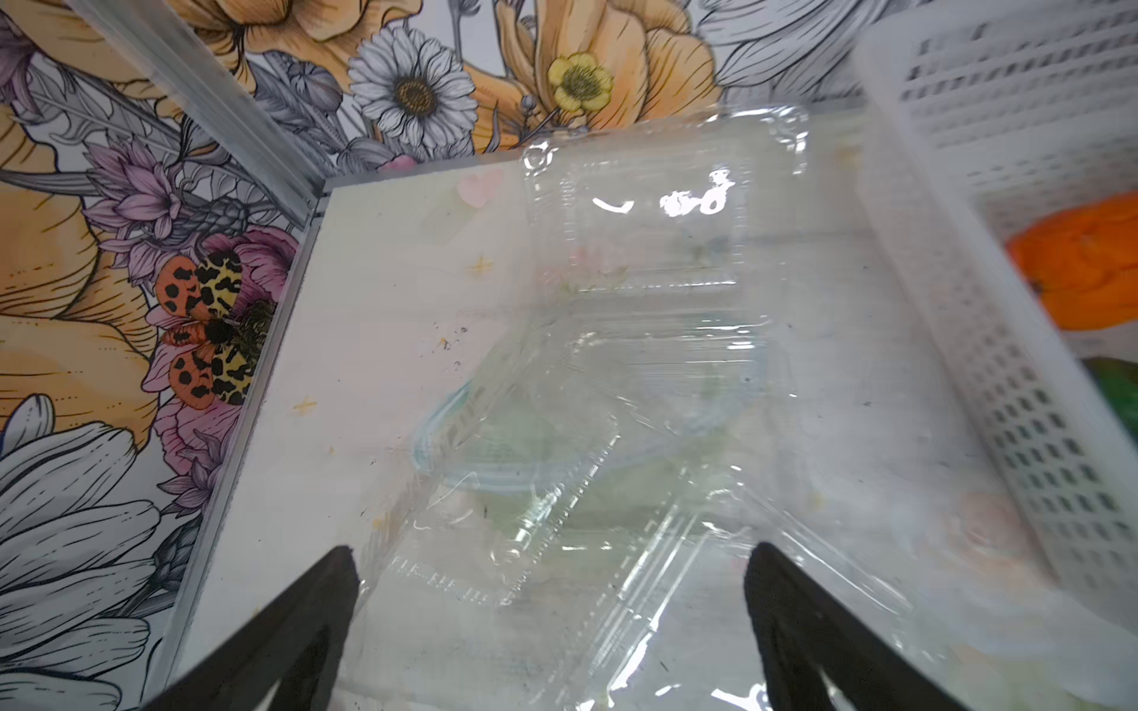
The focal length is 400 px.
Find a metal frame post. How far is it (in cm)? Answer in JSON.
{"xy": [270, 172], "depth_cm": 44.7}
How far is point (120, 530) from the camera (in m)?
0.310
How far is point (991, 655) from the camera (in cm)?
20.5
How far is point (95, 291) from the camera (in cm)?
31.6
